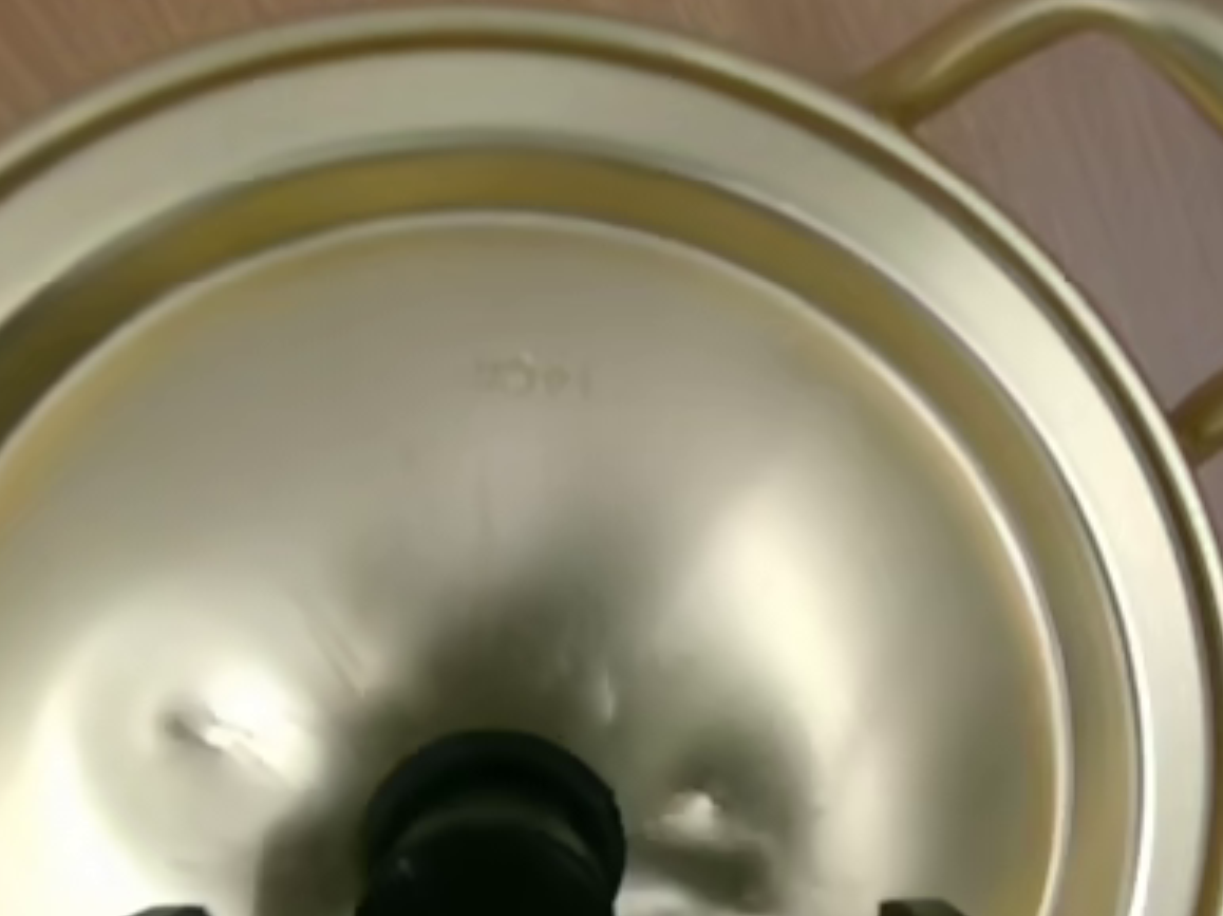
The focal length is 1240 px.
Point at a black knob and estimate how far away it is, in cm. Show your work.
Position in the image: (486, 892)
Opposite edges: (362, 884), (611, 912)
Span in the image = √((611 − 362)² + (912 − 884)²) = 251 px
Actual span ≈ 2.3 cm
Depth = focal length × actual span / span in the image = 1240 × 2.3 / 251 = 11.4 cm
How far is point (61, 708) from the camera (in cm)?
13.3
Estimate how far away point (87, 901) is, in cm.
13.6
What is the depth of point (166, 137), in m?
0.121
